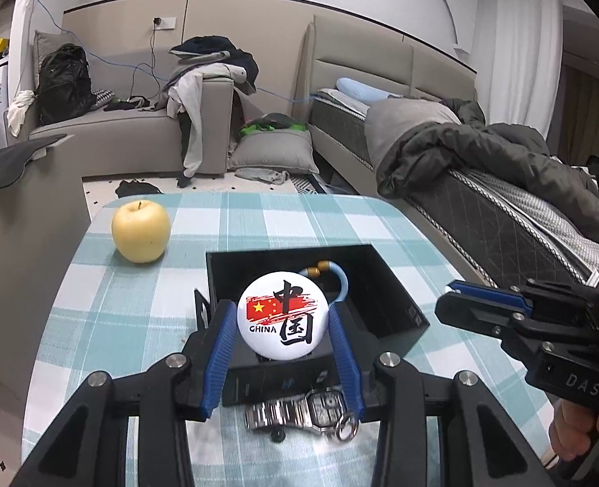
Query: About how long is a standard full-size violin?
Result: A full-size violin is about 60 centimetres long.
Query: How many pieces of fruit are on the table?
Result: There is one piece of fruit on the table.
Query: The yellow apple at [142, 231] — depth? Give it in cm. Just the number.
Result: 26.1
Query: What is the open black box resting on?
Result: A table with a checked cloth
Query: i need the depth for the black box at [396, 304]
Give it in cm. Just the number.
Result: 24.7
Query: Which of these is closer to the viewer: point [302, 19] or the teal checked tablecloth at [113, 330]?
Result: teal checked tablecloth at [113, 330]
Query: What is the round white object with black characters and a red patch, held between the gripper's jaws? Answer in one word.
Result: Badge
